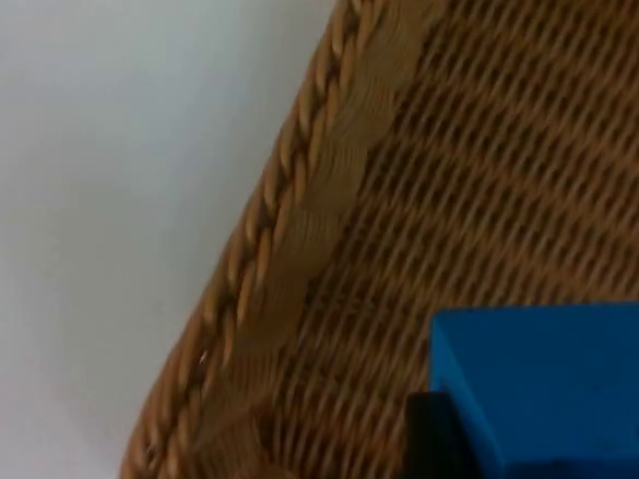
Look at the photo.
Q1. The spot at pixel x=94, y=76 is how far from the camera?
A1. 26.0 cm

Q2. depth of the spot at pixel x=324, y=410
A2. 23.7 cm

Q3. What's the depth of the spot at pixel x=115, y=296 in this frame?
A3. 24.8 cm

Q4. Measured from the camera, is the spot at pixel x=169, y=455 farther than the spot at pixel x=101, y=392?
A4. no

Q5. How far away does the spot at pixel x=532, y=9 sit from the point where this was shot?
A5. 26.0 cm

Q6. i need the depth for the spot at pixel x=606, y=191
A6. 25.1 cm

